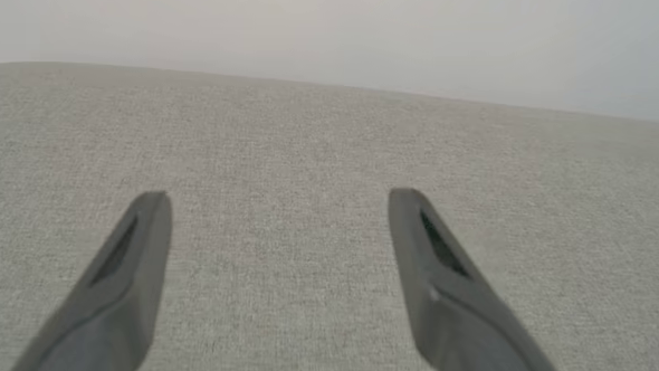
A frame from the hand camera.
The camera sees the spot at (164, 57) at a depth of 0.623 m.
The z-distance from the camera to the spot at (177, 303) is 0.255 m.
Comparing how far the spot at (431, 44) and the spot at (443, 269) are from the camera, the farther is the spot at (431, 44).
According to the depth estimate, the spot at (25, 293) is 0.249 m from the camera.
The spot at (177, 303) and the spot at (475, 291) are 0.200 m apart.
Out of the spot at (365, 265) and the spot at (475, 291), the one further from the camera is the spot at (365, 265).
